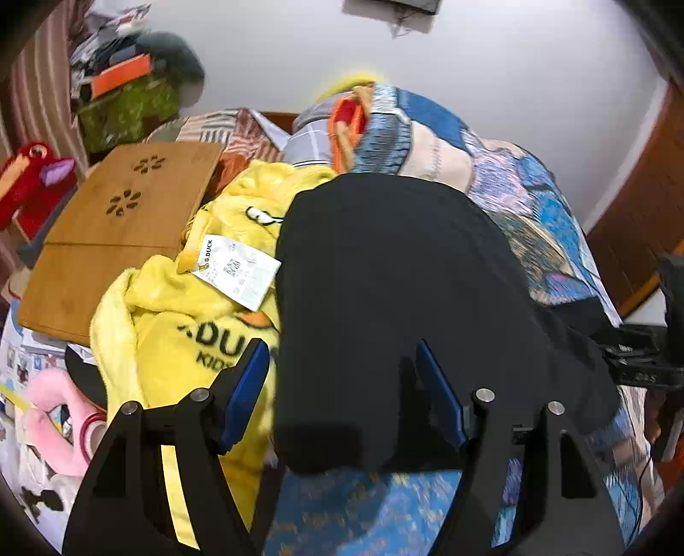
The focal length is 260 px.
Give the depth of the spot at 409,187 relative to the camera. I'd estimate 23.4 centimeters.
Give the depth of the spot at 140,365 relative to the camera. I'd estimate 16.8 centimeters.
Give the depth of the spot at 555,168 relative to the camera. I'd estimate 119.4 centimeters.
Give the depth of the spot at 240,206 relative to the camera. I'd estimate 31.0 centimeters.
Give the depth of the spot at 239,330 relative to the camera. I'd estimate 18.4 centimeters.
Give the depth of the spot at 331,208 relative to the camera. I'd estimate 22.2 centimeters.
